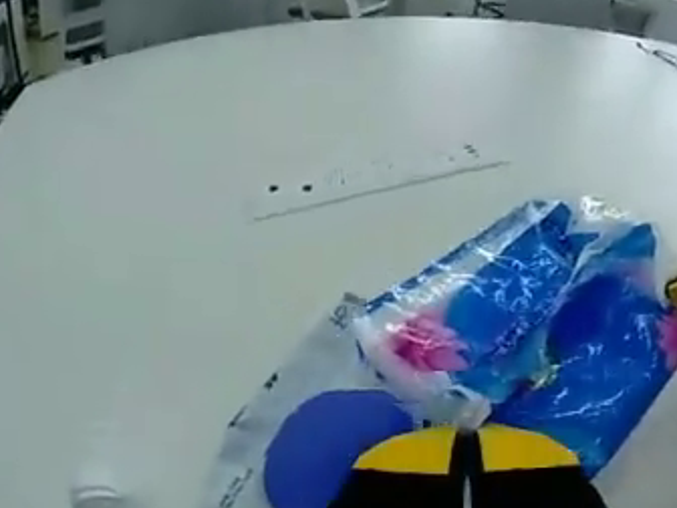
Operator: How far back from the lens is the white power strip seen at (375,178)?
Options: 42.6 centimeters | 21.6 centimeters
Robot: 42.6 centimeters
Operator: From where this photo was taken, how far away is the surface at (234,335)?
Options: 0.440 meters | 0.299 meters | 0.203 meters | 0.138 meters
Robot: 0.299 meters
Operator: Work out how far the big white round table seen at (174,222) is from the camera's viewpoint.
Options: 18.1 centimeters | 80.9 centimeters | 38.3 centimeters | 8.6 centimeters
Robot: 38.3 centimeters
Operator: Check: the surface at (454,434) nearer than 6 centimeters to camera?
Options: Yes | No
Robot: No
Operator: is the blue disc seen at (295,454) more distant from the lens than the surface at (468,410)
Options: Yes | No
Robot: Yes
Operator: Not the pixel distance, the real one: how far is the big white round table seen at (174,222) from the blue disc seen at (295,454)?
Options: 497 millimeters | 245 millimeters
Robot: 245 millimeters
